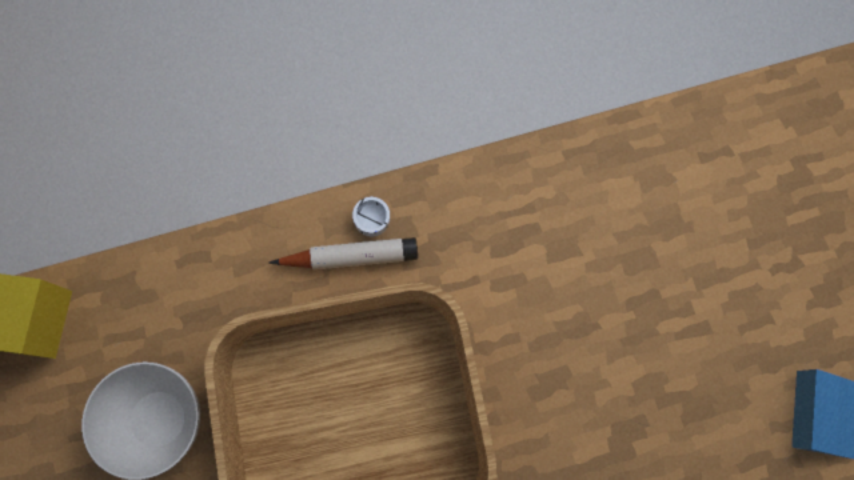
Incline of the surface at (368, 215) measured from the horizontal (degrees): 1
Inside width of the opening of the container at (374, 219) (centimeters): 2.5
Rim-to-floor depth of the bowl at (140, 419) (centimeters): 4.0
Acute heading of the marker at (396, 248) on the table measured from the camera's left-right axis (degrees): 6
